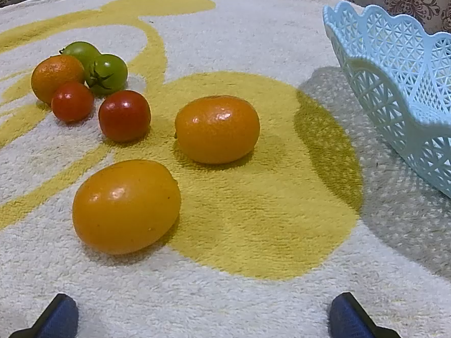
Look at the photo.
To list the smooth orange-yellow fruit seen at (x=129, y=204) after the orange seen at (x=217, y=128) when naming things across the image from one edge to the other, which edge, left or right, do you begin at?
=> right
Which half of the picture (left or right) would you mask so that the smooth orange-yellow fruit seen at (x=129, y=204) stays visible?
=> right
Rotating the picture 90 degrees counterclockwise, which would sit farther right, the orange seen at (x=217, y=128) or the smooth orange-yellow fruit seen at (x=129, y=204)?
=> the smooth orange-yellow fruit
